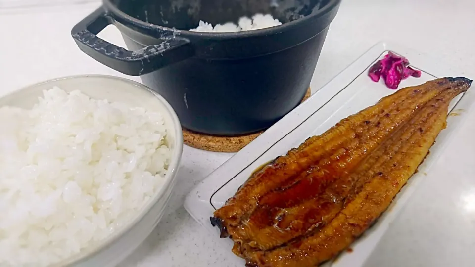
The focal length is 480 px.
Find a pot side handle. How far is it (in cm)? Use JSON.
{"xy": [123, 55], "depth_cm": 33.3}
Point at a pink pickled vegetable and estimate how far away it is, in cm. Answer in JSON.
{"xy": [392, 70], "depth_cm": 46.2}
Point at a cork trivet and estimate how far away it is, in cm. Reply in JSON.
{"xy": [222, 141], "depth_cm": 41.5}
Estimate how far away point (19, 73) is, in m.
0.515
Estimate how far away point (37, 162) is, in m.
0.325
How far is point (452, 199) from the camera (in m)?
0.379
